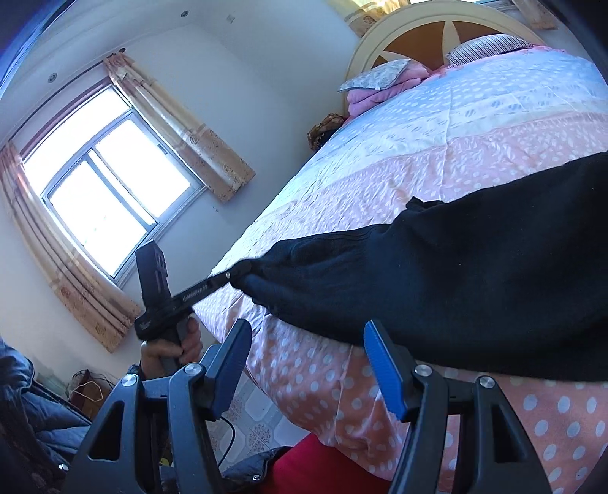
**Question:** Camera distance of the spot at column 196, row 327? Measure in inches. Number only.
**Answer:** 10.3

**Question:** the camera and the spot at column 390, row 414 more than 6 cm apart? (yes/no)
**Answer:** Yes

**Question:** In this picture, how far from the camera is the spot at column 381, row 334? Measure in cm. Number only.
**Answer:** 9.9

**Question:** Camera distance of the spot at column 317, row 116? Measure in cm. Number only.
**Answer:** 186.4

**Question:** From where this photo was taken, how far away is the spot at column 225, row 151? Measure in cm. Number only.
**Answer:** 149.1

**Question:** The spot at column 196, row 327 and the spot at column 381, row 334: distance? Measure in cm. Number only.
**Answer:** 24.3

